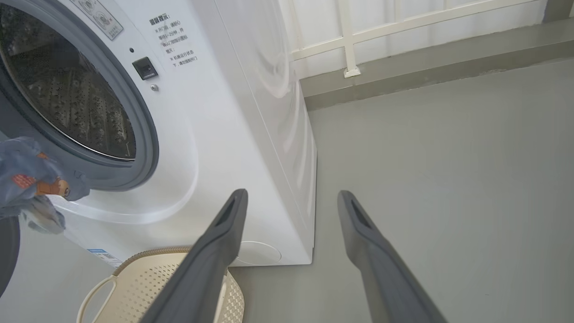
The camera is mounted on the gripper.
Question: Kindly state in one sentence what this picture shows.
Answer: The picture shows a gripper's two grey fingers in front of a white front-loading washing machine, with a light-coloured basket on the grey floor and a pale railing behind.

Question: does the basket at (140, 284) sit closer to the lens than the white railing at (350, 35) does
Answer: yes

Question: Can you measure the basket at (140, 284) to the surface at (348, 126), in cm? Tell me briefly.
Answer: approx 77.0 centimetres

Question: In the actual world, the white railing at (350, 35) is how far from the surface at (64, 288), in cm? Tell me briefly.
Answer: 129.7 centimetres

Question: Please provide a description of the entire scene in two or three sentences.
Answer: A white front-loading washing machine stands on a plain grey floor, with a cream-coloured basket in front of it and a bluish, crumpled item with orange patches near its round door. A pale railing runs along a raised grey ledge in the background. Two dark grey gripper fingers extend into the view from the bottom edge.

